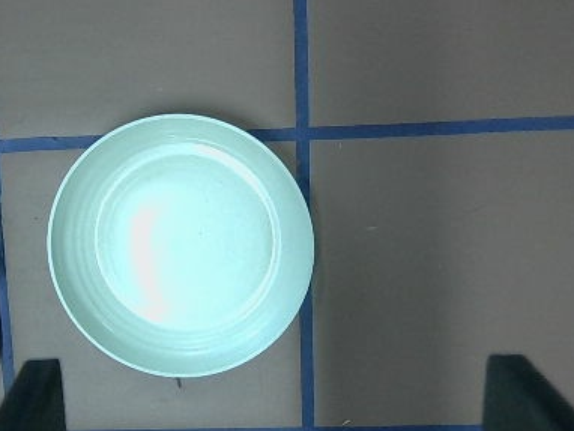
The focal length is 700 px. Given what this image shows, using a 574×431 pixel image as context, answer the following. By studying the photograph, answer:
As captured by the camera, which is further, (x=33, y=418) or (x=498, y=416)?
(x=498, y=416)

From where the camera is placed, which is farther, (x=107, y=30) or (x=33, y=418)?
(x=107, y=30)

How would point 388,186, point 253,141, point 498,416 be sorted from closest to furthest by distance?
point 498,416 < point 253,141 < point 388,186

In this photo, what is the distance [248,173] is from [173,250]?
0.082 m

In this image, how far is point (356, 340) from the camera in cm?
55.3

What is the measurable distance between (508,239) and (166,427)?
30.3 centimetres

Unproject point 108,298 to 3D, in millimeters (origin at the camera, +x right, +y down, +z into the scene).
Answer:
(-136, 63, 529)

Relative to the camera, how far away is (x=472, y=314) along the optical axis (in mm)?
553

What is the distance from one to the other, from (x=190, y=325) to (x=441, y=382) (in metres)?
0.199

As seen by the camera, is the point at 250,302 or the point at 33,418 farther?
the point at 250,302

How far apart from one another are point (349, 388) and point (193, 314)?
13.6 centimetres

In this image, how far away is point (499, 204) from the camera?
1.774 feet

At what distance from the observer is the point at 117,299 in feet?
1.743

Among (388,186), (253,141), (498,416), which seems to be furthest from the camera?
(388,186)

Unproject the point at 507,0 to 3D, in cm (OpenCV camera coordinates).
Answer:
(15.8, -15.5, 51.9)

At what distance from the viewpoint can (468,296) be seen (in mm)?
551

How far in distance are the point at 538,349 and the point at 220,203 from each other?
0.268 m

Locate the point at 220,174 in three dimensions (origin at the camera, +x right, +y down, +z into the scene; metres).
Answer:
(-0.050, -0.030, 0.522)

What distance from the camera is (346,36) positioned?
0.519 meters

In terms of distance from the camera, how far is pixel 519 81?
1.731 ft

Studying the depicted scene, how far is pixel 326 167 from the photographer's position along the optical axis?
0.532 meters

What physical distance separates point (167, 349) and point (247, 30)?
24.7 cm

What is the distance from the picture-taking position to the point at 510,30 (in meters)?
0.522
